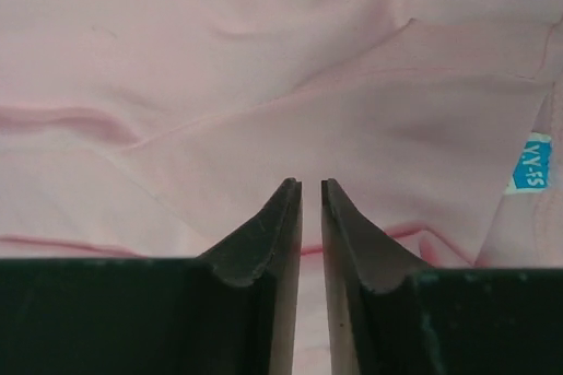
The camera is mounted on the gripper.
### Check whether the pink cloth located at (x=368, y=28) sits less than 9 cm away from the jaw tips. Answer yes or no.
Yes.

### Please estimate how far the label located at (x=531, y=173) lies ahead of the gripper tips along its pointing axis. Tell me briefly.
That'd be 1.0 cm.

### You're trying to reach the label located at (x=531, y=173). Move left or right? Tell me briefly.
The label located at (x=531, y=173)? right.

